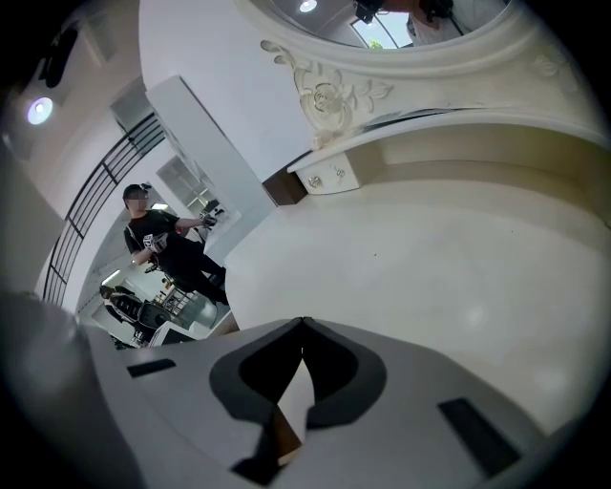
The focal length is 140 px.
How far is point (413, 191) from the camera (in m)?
0.16
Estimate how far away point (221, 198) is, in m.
1.24
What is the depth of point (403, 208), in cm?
15.3
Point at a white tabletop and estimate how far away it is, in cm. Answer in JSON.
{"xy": [430, 276], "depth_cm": 8.9}
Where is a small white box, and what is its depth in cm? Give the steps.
Location: (329, 175)
Endpoints: (321, 161), (333, 193)
Span in the image = sqrt((333 - 321)^2 + (193 - 161)^2) = 34 px
Actual span ≈ 6.7 cm
Distance from the camera = focal length * actual span / span in the image = 140 * 6.7 / 34 = 27.6 cm
